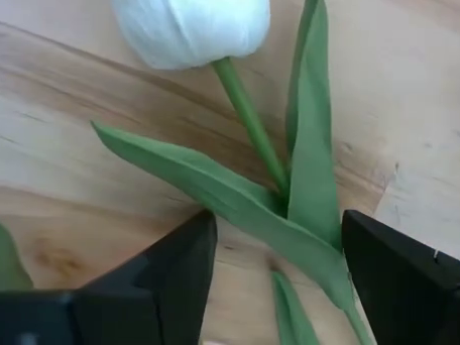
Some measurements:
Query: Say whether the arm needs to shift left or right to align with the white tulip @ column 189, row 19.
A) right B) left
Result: B
